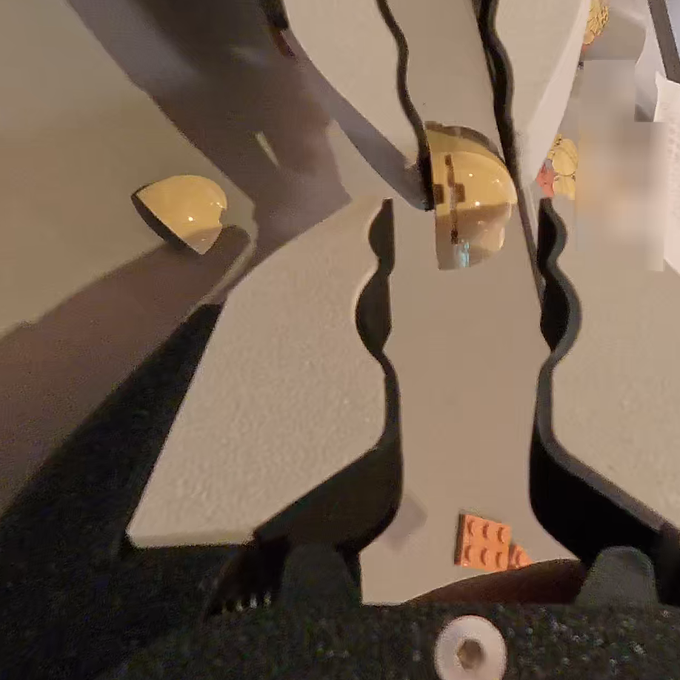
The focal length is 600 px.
Query: Which one is less deep in the scene, the spot at (218,242) or the spot at (635,410)?
Result: The spot at (635,410).
Query: Which one is less deep in the scene, the spot at (183,262) or the spot at (241,513)?
Result: The spot at (241,513).
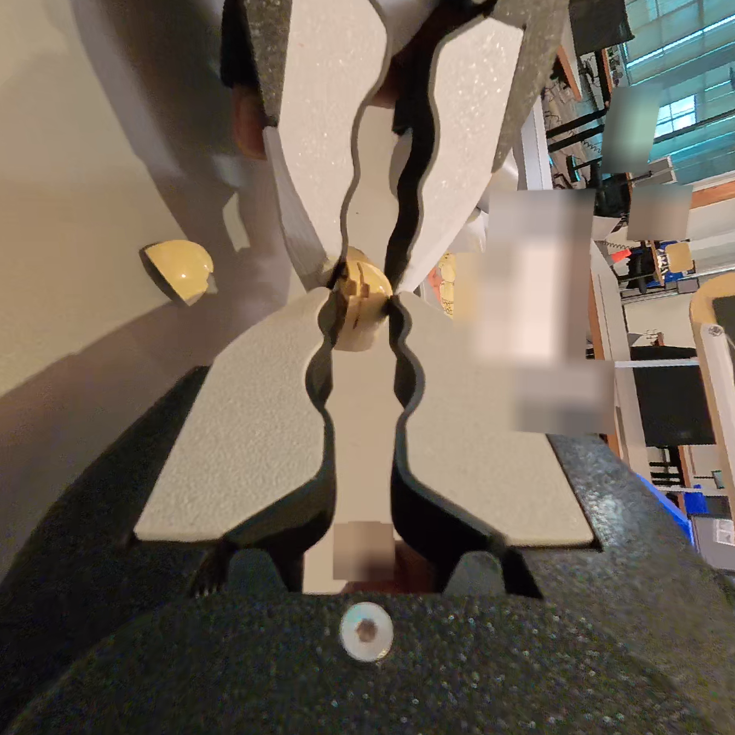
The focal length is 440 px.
Query: Which one is less deep in the scene, the spot at (180,337) or the spot at (692,731)?
Result: The spot at (692,731).
Query: Which one is less deep in the scene, the spot at (588,6) or the spot at (317,29)?
Result: The spot at (317,29).
